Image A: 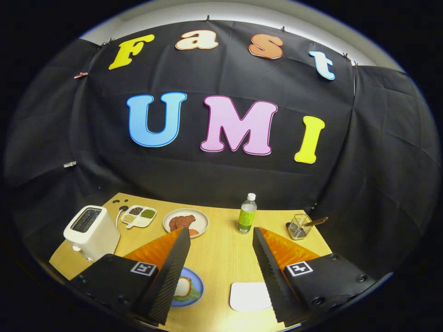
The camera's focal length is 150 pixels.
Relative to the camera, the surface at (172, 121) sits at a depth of 687 millimetres.
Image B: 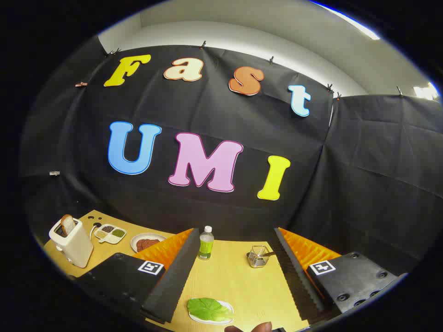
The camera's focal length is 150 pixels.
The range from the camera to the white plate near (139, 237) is 613 millimetres.
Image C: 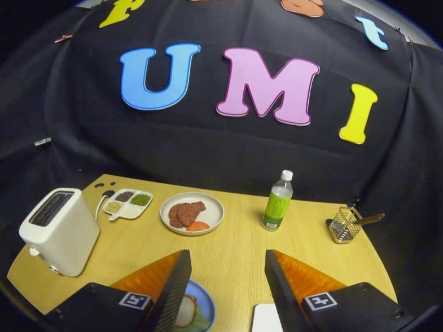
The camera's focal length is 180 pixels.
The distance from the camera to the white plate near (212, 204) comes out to 630 millimetres.
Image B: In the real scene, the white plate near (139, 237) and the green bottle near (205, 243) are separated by 372 millimetres, point to point.
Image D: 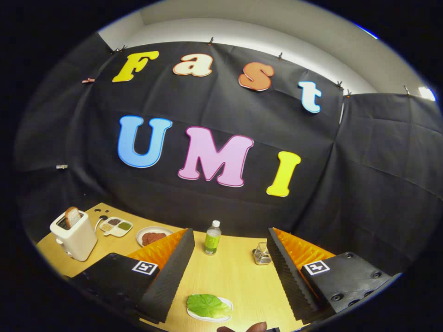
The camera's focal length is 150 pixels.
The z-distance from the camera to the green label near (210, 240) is 569 millimetres.
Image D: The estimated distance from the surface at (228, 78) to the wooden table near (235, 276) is 1144 millimetres.
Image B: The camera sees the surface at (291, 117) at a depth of 834 millimetres.
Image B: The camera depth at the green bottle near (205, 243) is 558 millimetres.
